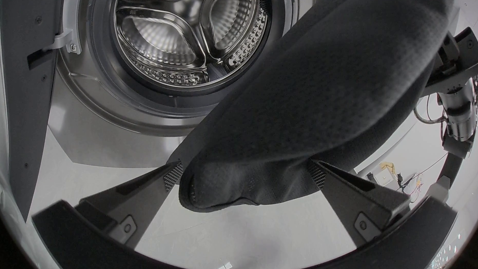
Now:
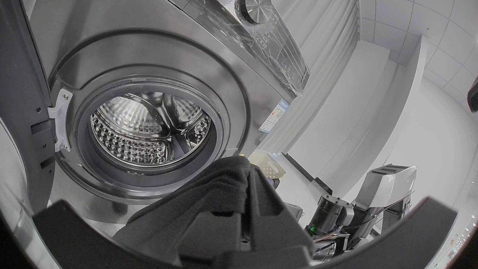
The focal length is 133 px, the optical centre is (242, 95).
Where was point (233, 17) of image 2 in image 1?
out of view
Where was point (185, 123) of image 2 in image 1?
[223, 51]
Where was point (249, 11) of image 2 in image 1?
out of view
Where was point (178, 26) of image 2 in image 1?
out of view
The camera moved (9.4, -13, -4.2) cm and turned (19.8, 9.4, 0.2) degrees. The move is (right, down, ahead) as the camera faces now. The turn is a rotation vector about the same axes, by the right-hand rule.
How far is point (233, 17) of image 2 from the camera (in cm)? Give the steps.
In image 1: out of view, so can't triangulate
Estimated depth ~ 18.0 cm
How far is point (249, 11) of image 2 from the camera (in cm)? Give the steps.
In image 1: out of view, so can't triangulate
Estimated depth ~ 17.7 cm
